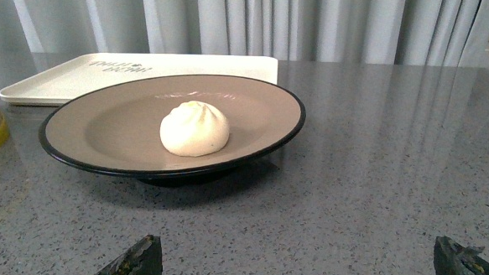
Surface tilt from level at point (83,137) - 35 deg
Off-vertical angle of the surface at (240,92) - 53 deg
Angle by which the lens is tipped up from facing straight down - 65 deg
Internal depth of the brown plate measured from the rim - 1.4 in
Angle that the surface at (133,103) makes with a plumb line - 55 deg
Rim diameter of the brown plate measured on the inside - 8.1 in
